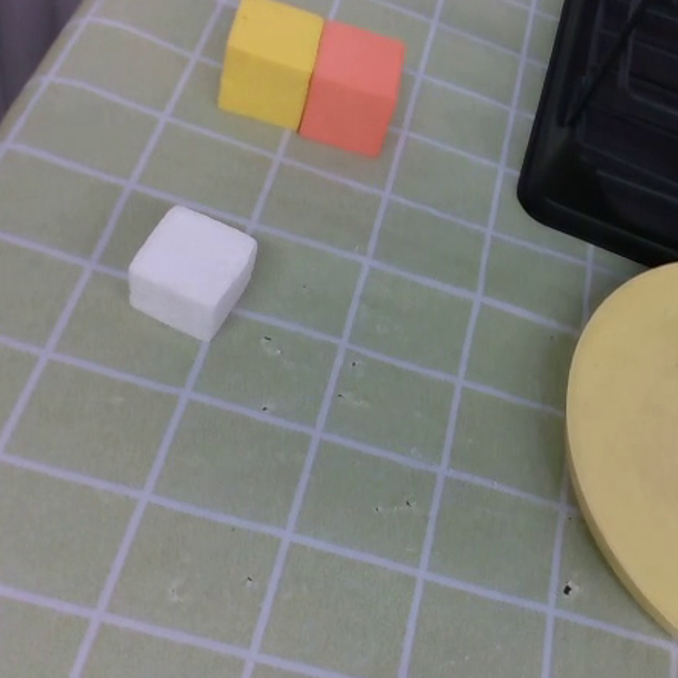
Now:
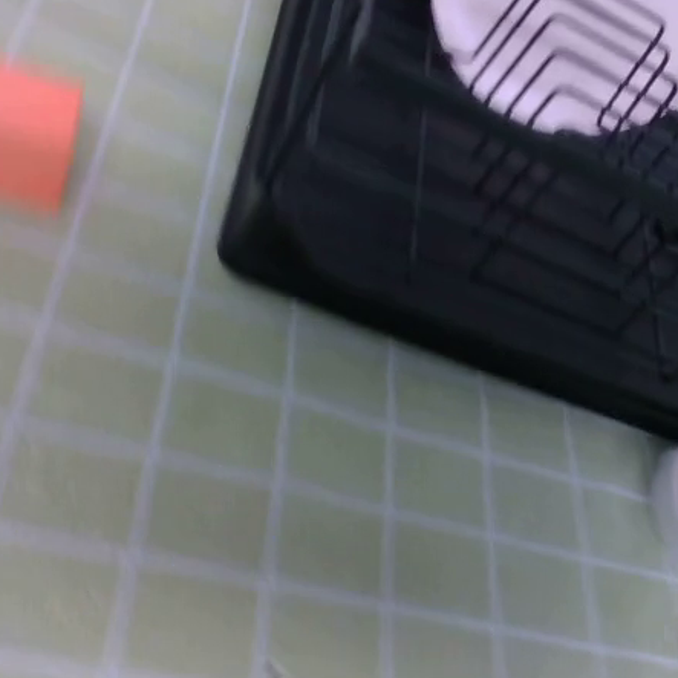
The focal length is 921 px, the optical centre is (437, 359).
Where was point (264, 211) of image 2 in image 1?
[567, 155]
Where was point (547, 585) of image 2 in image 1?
out of view
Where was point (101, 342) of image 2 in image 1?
[416, 278]
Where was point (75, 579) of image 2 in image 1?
[397, 488]
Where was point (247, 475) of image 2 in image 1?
[546, 408]
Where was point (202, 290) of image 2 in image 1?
[505, 232]
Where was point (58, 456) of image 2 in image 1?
[382, 379]
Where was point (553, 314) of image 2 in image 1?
out of view
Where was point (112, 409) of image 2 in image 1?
[426, 339]
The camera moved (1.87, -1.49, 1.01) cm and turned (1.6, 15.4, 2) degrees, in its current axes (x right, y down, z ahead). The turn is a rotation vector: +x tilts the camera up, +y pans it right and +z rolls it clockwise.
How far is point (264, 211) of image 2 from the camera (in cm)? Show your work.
Match in image 1: (567, 155)
Lens distortion: small
Without the rotation = (567, 155) rotated by (-1.6, -15.4, -2) degrees = (311, 182)
Disparity in x = 311 − 264 = 47 px
Pixels from centre = 311 − 437 = -126 px
Depth = (focal length × move right − pixels from centre × move ahead) ÷ disparity = (921 × 1.87 − (-126) × 1.01) ÷ 47 = (1722.27 − (-127.26)) ÷ 47 = 1849.53 ÷ 47 = 39.4 cm
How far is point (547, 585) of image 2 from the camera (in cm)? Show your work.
Match in image 1: out of view, so can't triangulate
Depth ≈ 39.6 cm
